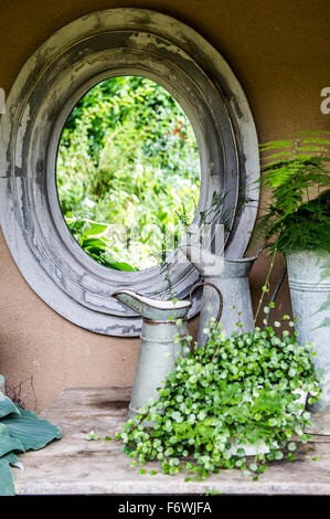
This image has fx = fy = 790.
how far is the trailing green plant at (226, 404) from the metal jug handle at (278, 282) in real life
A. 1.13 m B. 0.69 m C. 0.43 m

C

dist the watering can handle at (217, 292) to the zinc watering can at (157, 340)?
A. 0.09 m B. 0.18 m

B

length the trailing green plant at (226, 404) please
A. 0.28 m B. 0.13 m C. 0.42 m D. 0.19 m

C

